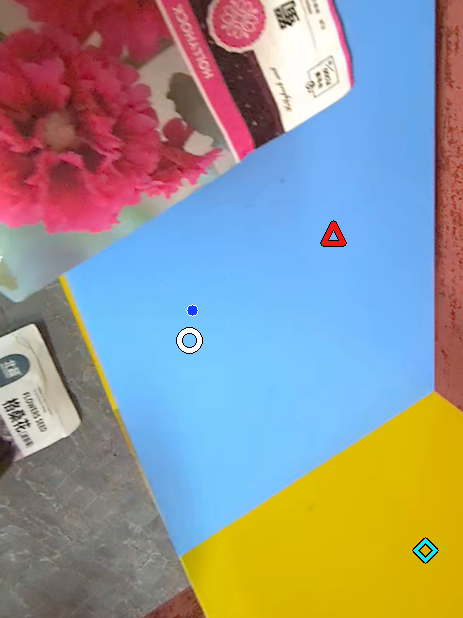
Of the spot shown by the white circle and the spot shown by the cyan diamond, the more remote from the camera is the spot shown by the cyan diamond.
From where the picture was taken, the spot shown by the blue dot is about 0.24 m away.
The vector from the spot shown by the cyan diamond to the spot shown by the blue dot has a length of 0.19 m.
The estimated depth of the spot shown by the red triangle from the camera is 0.26 m.
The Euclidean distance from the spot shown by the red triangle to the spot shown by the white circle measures 0.09 m.
